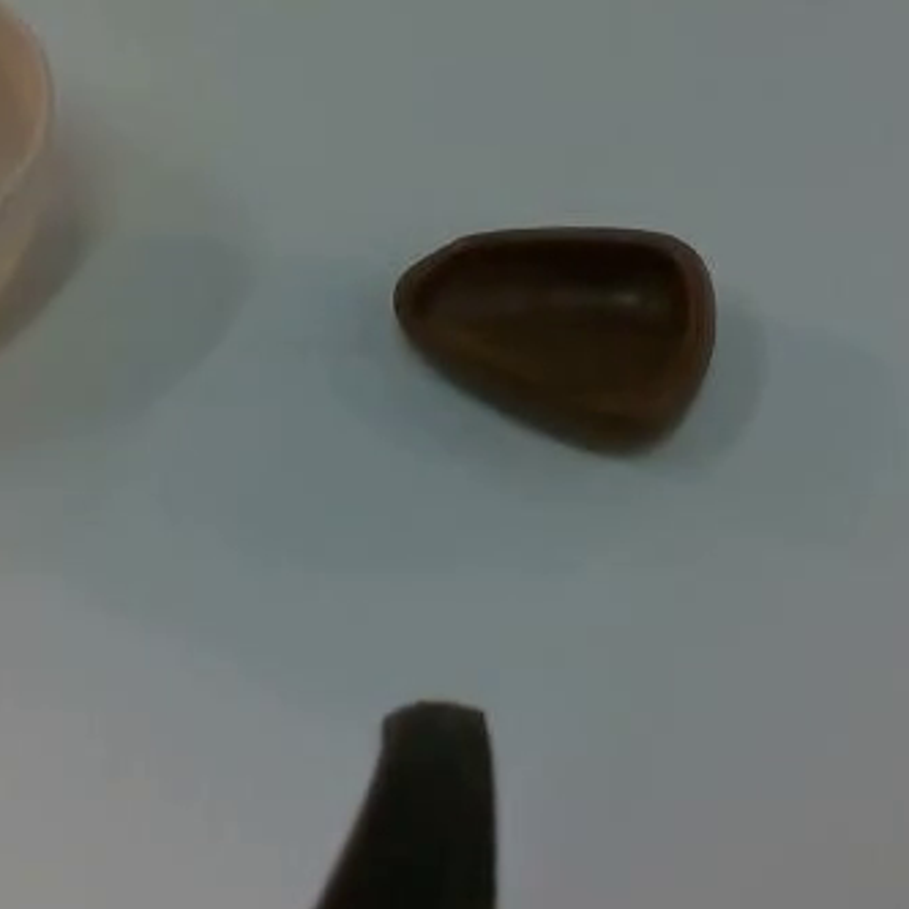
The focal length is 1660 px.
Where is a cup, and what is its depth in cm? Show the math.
Pixel: (560, 328)
Edges: (408, 339), (713, 339)
Apparent span = 713 - 408 = 305 px
Actual span ~ 8.8 cm
Depth = focal length * actual span / apparent span = 1660 * 8.8 / 305 = 47.9 cm
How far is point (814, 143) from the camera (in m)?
0.56
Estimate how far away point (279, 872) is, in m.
0.40
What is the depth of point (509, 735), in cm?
42.3
